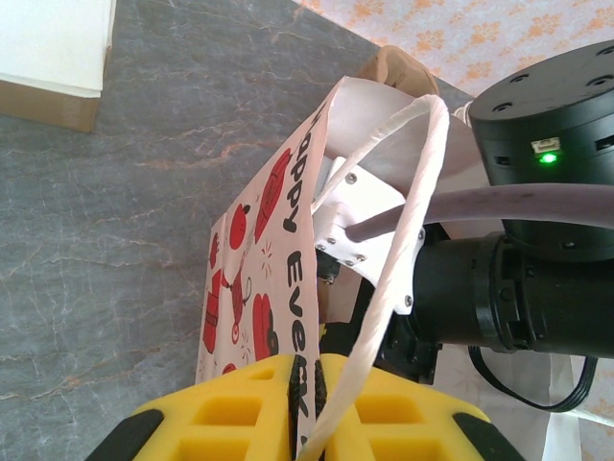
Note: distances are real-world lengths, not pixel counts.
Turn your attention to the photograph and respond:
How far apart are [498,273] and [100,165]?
0.343m

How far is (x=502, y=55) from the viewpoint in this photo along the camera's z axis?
70.1 cm

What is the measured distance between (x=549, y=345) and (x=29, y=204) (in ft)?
1.238

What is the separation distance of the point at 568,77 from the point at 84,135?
37.3 cm

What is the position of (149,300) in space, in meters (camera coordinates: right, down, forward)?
(-0.141, 0.063, 0.347)

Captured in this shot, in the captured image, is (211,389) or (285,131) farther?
(285,131)

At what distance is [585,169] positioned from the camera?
117mm

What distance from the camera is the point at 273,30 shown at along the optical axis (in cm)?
51.9

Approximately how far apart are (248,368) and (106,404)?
11.66 inches

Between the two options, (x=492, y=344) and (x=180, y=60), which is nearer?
(x=492, y=344)

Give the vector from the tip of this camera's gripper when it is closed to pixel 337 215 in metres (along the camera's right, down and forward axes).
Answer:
(0.013, -0.041, 0.062)

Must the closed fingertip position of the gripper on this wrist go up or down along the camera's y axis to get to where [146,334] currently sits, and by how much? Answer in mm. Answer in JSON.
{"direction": "down", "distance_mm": 58}

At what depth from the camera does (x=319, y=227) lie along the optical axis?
0.157 meters

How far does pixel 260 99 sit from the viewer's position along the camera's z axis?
47.5cm

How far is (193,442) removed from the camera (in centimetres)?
5.7

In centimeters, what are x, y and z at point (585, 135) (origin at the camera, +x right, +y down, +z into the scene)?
(8.5, -2.8, 11.2)

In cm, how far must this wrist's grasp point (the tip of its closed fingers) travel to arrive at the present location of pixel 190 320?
29.4

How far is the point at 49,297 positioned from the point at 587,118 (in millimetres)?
362

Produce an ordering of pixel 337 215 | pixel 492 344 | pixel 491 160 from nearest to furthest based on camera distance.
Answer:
pixel 491 160
pixel 337 215
pixel 492 344

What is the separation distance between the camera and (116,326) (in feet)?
1.073

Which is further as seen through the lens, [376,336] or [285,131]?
[285,131]

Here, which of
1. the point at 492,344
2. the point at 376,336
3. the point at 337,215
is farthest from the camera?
the point at 492,344

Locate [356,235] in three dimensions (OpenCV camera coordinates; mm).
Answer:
(21, 2, 148)

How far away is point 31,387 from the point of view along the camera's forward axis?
0.286m

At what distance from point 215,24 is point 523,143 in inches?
17.79

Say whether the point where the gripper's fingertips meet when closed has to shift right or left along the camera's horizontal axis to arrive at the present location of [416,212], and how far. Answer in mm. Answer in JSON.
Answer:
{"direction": "right", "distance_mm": 20}

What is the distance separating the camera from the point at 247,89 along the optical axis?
0.468 meters
